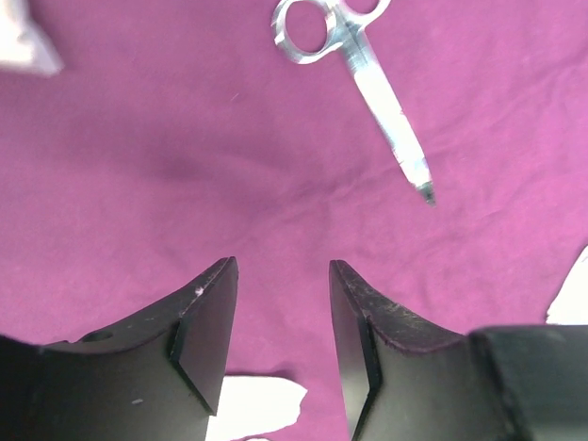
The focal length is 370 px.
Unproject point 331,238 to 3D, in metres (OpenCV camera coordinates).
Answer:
(0.021, 0.010, 0.208)

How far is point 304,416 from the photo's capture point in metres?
0.275

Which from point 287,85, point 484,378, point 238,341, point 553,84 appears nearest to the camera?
point 484,378

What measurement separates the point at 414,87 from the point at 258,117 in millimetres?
76

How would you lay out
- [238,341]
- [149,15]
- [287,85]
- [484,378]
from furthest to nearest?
1. [238,341]
2. [287,85]
3. [149,15]
4. [484,378]

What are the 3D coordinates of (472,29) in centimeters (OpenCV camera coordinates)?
(8.3, -8.9, 17.0)

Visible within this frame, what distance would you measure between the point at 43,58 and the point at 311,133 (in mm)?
113

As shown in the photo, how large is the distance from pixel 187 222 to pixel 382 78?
4.65 inches

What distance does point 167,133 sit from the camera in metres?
0.167

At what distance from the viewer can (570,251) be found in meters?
0.246

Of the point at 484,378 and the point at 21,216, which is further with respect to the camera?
the point at 21,216

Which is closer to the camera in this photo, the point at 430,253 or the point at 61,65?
the point at 61,65

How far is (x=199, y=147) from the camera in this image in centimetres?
17.3

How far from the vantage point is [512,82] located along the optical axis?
0.607 ft

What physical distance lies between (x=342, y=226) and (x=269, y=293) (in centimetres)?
5.9

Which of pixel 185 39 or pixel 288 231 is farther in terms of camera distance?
pixel 288 231

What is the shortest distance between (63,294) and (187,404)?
0.146 metres

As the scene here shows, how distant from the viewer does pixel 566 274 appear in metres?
0.255

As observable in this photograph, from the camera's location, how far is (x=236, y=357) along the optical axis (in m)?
0.236

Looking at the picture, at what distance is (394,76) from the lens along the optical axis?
0.570 ft

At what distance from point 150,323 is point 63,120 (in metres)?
0.120

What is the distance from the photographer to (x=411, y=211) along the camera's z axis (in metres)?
0.209

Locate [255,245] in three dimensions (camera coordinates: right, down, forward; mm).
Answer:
(-21, 14, 201)
